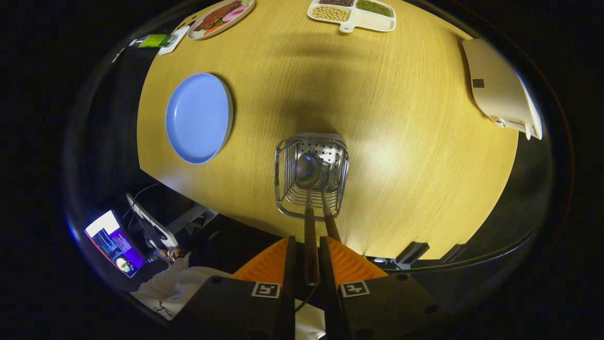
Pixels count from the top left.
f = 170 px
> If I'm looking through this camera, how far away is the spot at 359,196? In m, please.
0.257 m
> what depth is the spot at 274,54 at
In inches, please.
8.4 in
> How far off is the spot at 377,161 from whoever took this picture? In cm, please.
23.1 cm
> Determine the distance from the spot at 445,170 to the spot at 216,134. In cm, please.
41.2 cm
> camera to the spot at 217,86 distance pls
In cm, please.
24.4 cm
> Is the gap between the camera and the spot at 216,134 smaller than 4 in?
nope
